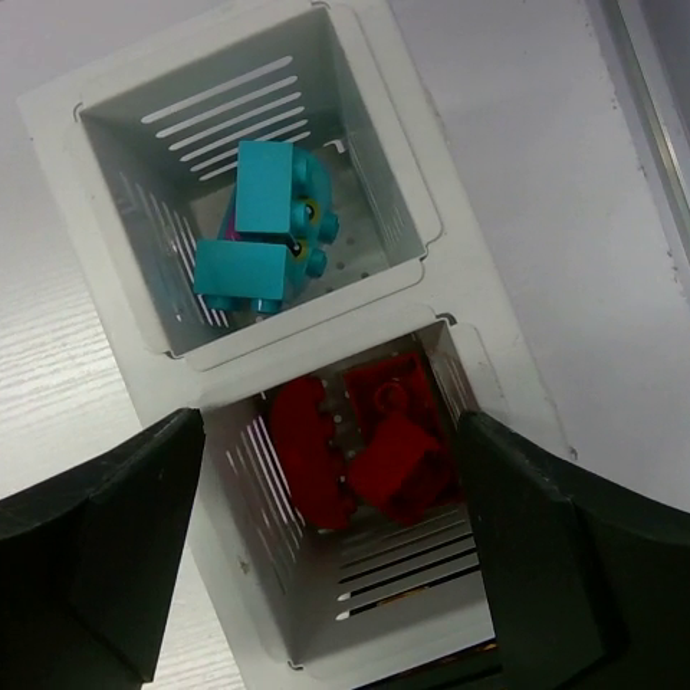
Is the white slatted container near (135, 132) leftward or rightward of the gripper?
left

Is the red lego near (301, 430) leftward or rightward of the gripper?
left

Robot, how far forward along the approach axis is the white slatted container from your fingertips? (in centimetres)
8.4

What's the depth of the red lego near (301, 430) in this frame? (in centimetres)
22.5

